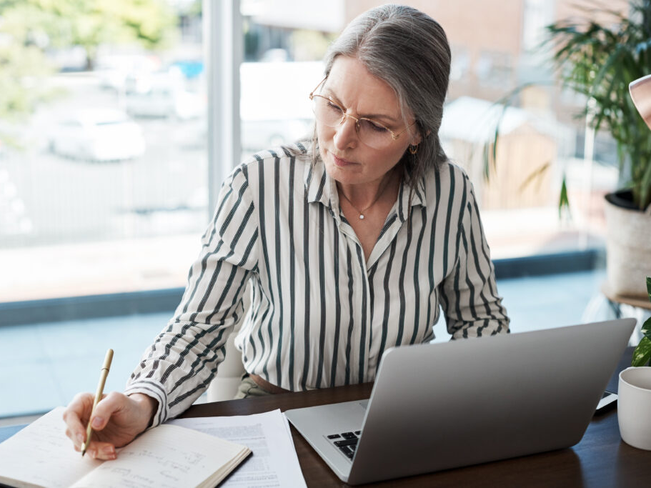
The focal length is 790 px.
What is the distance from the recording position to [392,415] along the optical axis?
1.02 m

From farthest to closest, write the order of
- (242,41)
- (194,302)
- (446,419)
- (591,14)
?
(591,14) → (242,41) → (194,302) → (446,419)

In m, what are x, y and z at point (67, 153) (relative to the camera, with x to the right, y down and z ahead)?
(-1.02, -0.36, 3.09)

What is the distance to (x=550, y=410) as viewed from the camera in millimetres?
1141

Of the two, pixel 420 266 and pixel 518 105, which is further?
pixel 518 105

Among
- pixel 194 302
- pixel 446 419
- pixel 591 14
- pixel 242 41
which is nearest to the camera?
pixel 446 419

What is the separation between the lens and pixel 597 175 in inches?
171

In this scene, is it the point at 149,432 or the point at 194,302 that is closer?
the point at 149,432

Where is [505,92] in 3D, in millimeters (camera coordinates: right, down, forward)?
(898, -755, 3946)

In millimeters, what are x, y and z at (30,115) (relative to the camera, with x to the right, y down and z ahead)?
(-1119, -488, 2965)

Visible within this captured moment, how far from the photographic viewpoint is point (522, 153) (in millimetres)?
4138

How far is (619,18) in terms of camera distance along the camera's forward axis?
13.3 feet

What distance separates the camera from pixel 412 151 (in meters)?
1.60

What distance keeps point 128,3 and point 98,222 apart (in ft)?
2.94

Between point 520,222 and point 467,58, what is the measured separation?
3.27 ft

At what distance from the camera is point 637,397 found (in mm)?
1201

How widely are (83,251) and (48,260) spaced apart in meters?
0.14

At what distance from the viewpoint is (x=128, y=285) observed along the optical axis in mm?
3464

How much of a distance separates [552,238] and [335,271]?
3.19 m

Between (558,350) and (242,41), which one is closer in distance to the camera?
(558,350)

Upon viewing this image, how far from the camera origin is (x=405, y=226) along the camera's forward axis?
1588 mm

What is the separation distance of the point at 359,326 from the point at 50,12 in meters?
2.00

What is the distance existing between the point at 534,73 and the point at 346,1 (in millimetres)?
1177
